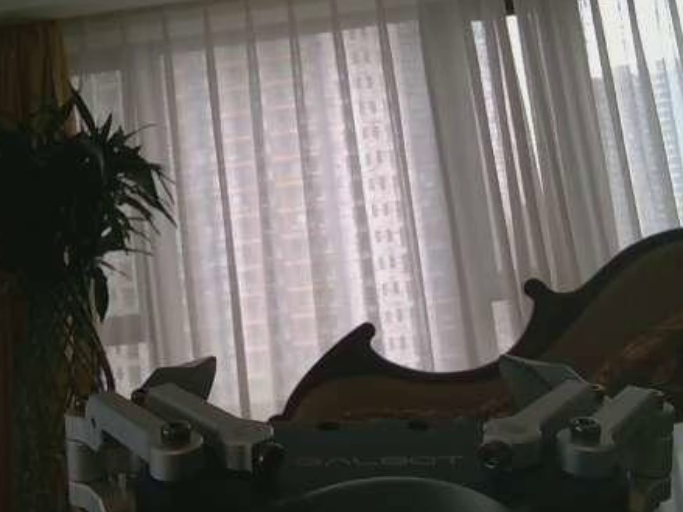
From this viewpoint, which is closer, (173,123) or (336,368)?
(336,368)

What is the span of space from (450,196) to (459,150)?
206mm

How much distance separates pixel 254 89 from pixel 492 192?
3.655 ft

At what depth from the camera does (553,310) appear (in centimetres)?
197.8

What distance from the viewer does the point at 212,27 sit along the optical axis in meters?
2.648

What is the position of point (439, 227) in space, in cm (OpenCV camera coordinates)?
(41.0, -12.0, 258.6)

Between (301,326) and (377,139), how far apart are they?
85.5 cm

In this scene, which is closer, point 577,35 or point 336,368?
point 336,368

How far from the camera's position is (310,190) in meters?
2.602

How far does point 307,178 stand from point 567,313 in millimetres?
1188

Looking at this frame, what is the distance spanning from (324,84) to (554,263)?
123.6 centimetres

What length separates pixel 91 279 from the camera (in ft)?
6.362

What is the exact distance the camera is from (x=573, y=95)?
2627 mm

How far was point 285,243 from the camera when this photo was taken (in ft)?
8.500

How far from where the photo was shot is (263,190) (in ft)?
8.549

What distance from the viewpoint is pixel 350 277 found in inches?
101.50

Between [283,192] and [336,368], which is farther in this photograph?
[283,192]

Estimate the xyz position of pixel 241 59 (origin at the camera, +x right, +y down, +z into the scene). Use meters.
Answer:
(-0.438, -0.861, 2.638)

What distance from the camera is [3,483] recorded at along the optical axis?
7.826ft

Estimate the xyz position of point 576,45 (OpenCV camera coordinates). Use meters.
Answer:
(1.022, -0.917, 2.640)

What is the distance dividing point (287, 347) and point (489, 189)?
3.542 feet
